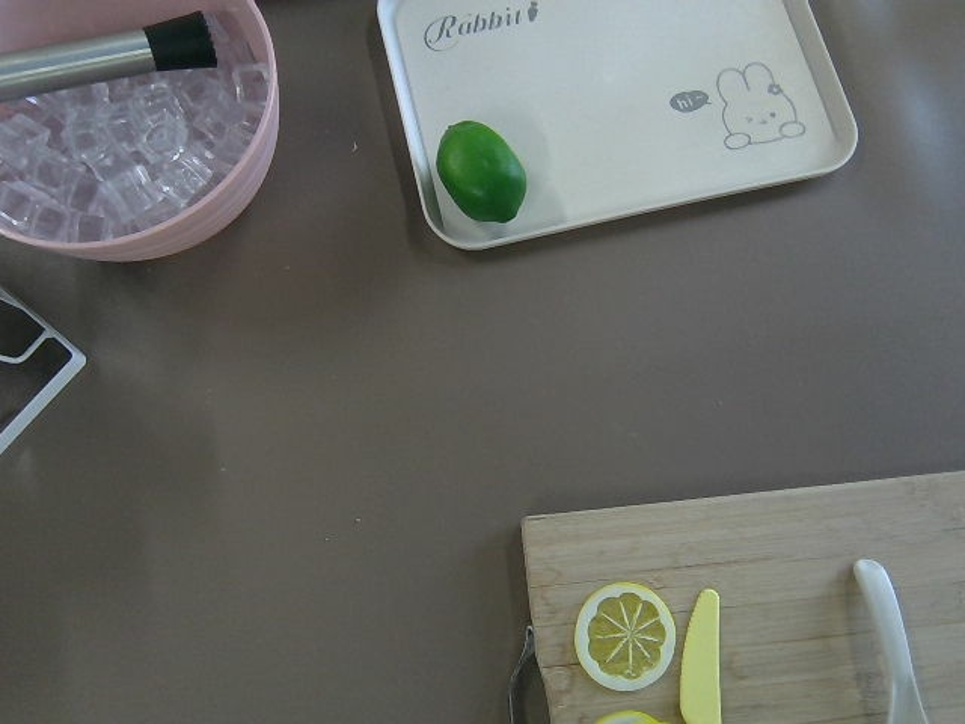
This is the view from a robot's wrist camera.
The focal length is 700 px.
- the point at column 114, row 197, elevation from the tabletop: 69 millimetres
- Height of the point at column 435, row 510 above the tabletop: 0 millimetres
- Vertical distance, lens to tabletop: 442 millimetres
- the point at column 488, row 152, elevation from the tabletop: 49 millimetres
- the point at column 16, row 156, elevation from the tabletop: 71 millimetres
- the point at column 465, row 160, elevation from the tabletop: 48 millimetres
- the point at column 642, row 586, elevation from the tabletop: 20 millimetres
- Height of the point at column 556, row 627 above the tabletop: 18 millimetres
